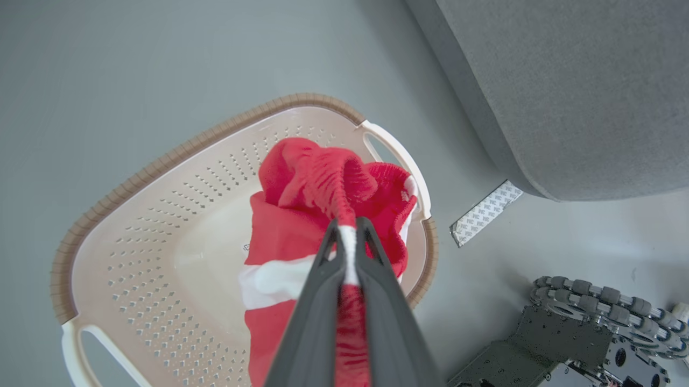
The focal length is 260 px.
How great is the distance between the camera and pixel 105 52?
0.338 m

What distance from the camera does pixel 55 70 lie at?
32.0 centimetres

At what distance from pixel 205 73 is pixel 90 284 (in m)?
0.305

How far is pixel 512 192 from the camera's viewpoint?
0.497 m

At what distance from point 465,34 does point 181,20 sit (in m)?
0.396

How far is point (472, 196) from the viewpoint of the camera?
477mm

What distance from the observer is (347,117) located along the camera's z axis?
269 mm

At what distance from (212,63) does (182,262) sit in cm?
28.3

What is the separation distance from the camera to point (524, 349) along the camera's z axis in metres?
0.401

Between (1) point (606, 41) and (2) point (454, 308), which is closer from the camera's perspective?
(1) point (606, 41)

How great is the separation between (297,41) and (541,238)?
581 millimetres

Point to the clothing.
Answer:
(317, 183)

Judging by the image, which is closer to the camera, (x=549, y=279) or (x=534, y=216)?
(x=549, y=279)

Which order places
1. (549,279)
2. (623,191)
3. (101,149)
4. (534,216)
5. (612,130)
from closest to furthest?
1. (612,130)
2. (623,191)
3. (101,149)
4. (549,279)
5. (534,216)

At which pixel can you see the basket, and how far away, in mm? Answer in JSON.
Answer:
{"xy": [162, 215], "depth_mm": 268}

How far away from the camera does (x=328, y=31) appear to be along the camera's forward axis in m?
0.424

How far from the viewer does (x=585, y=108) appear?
26.4 centimetres

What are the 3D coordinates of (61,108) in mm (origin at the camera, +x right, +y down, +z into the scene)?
(-369, -127, 321)

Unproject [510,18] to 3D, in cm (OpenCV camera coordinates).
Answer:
(18.2, -20.5, 27.6)
